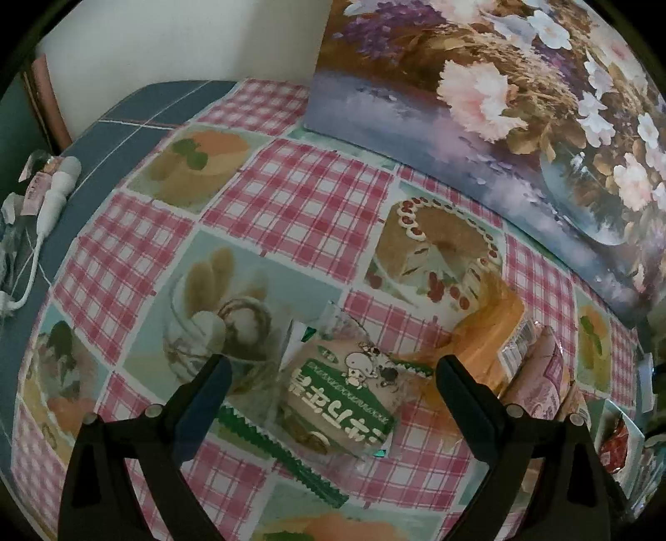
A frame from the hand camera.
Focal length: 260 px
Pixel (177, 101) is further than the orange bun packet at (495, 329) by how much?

14.0 cm

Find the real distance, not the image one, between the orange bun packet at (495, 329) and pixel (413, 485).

10.6 cm

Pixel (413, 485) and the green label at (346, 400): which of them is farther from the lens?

pixel (413, 485)

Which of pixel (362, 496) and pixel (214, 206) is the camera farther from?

pixel (214, 206)

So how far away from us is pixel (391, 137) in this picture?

20.7 cm

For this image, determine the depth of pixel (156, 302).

14.2 cm

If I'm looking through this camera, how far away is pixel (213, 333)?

14.1 cm

